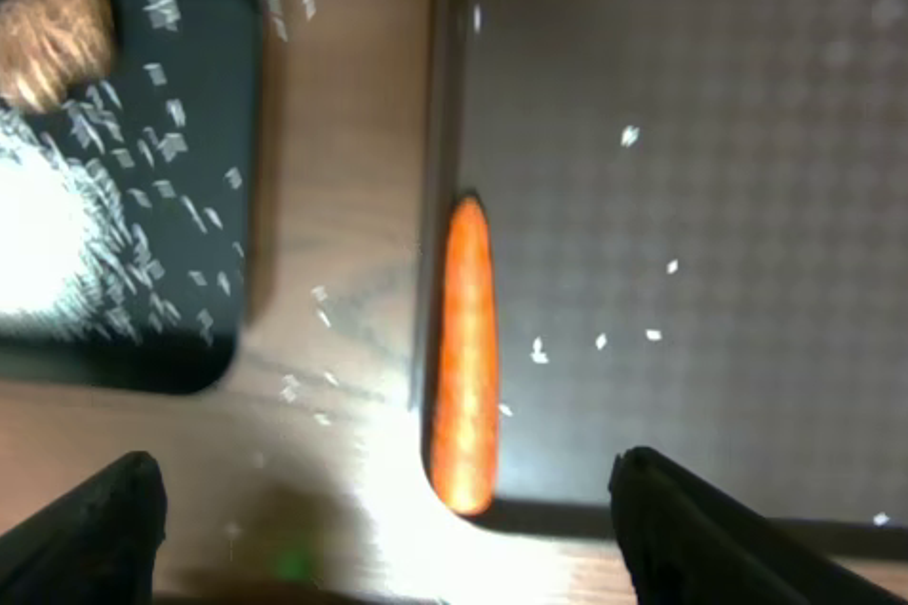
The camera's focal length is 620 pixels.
I'm wondering whether the carrot is less wide than 1 centimetre. Yes or no? Answer: No.
What's the depth to the carrot? Roughly is fine. Answer: 27 centimetres.
